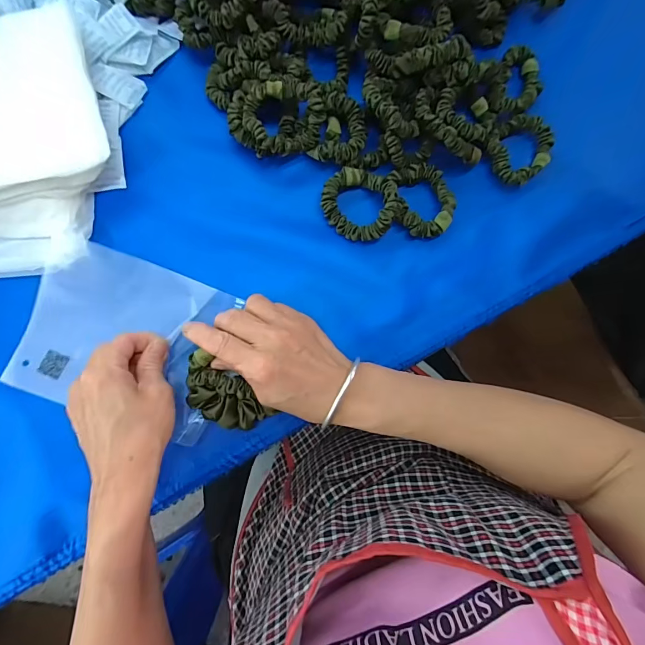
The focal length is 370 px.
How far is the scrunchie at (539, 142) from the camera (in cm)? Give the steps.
Edges: (519, 114), (519, 186)
Real size ~ 6.9 cm
Apparent size = 186 - 114 = 72 px
Depth = focal length * real size / apparent size = 370 * 6.9 / 72 = 35.5 cm
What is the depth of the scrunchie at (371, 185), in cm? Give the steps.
Edges: (320, 204), (404, 204)
Real size ~ 7.6 cm
Apparent size = 404 - 320 = 84 px
Depth = focal length * real size / apparent size = 370 * 7.6 / 84 = 33.5 cm
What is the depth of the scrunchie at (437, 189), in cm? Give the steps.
Edges: (425, 164), (425, 238)
Real size ~ 6.8 cm
Apparent size = 238 - 164 = 74 px
Depth = focal length * real size / apparent size = 370 * 6.8 / 74 = 34.0 cm
